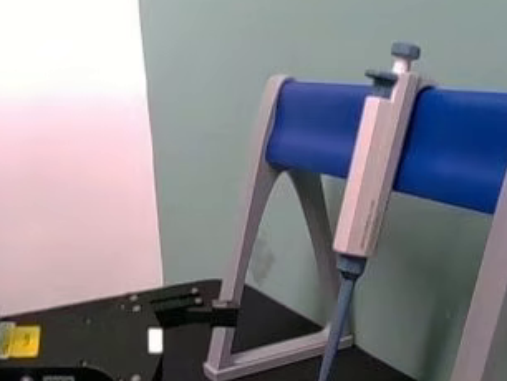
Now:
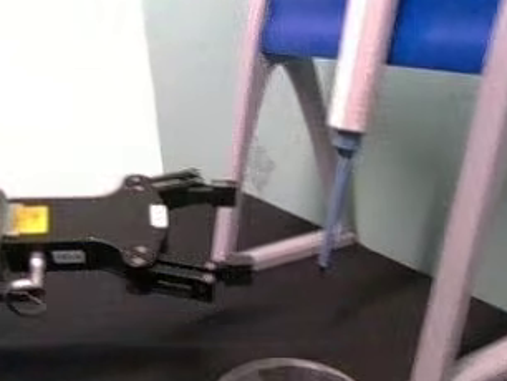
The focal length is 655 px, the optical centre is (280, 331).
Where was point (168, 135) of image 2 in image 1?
[168, 221]
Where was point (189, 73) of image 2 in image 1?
[194, 163]
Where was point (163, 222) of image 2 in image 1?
[159, 347]
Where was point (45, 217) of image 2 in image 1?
[37, 339]
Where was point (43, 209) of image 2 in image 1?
[36, 330]
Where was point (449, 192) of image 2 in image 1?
[452, 307]
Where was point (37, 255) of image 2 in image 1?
out of view
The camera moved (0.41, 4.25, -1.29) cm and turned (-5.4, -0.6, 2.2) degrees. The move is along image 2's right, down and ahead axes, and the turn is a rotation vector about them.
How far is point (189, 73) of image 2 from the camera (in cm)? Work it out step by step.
In image 1: (194, 163)
Lens distortion: small
With the camera's turn undone = (194, 163) rotated by (5.4, 0.6, -2.2) degrees = (191, 99)
Disparity in y = 99 - 73 = 26 px
Pixels from centre = 99 - 331 = -232 px
Depth = (focal length * move down - pixels from centre * move ahead) / disparity = (655 * 4.25 - (-232) * (-1.29)) / 26 = (2783.75 - 299.28) / 26 = 2484.47 / 26 = 95.6 cm
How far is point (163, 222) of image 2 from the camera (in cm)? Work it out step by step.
In image 1: (159, 347)
Lens distortion: small
With the camera's turn undone = (159, 347) rotated by (5.4, 0.6, -2.2) degrees = (165, 290)
Disparity in y = 290 - 222 = 68 px
Pixels from centre = 290 - 331 = -41 px
Depth = (focal length * move down - pixels from centre * move ahead) / disparity = (655 * 4.25 - (-41) * (-1.29)) / 68 = (2783.75 - 52.89) / 68 = 2730.86 / 68 = 40.2 cm
